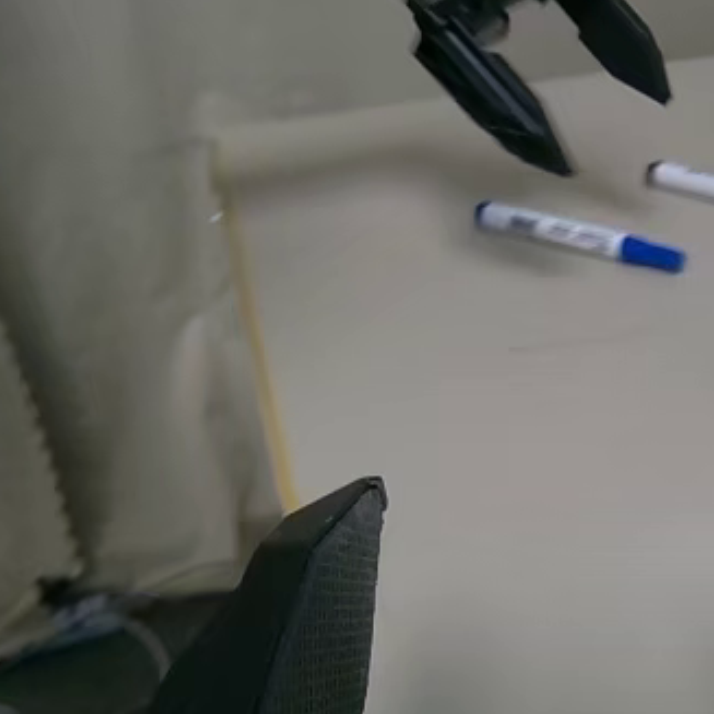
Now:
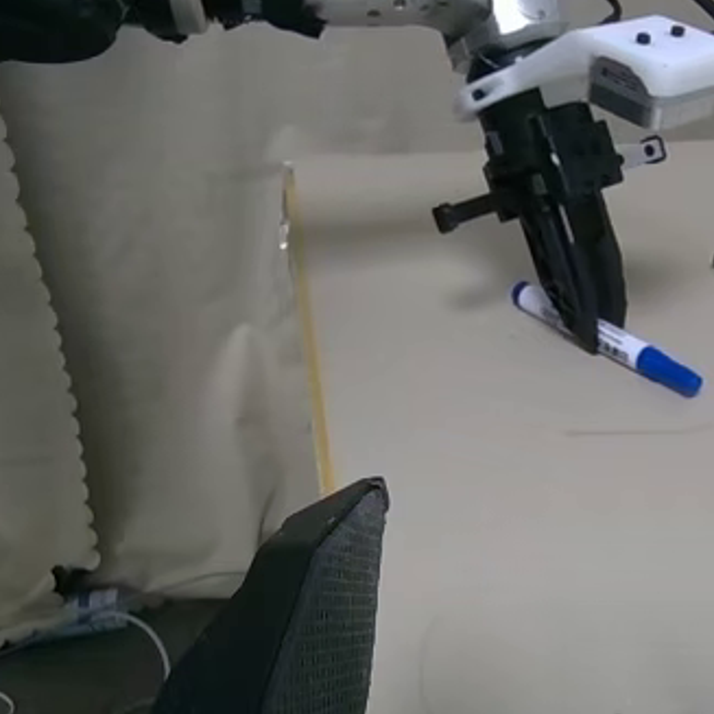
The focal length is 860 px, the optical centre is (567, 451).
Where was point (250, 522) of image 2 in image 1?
[228, 512]
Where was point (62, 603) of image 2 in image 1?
[50, 615]
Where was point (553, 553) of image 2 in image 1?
[505, 461]
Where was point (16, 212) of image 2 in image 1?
out of view
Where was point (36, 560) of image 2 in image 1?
[18, 575]
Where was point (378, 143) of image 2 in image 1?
[307, 114]
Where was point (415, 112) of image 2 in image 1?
[341, 78]
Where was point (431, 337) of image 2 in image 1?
[369, 279]
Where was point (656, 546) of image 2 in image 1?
[605, 444]
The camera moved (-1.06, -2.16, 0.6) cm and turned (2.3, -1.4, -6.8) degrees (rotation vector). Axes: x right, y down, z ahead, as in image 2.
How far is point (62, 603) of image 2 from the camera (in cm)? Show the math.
Match in image 1: (50, 615)
Lens distortion: too large to triangulate
Depth by eye ≈ 120.4 cm
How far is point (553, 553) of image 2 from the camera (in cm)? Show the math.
Match in image 1: (505, 461)
Lens distortion: small
With the camera's turn undone = (505, 461) rotated by (-2.3, 1.4, 6.8) degrees = (523, 489)
Shift in y = 489 − 553 = -64 px
Pixels from centre = 489 − 451 = 38 px
Depth = (focal length × move down − pixels from centre × move ahead) / shift = (860 × (-2.16) − 38 × 0.6) / (-64) = (-1857.6 − 22.8) / (-64) = -1880.4 / (-64) = 29.4 cm
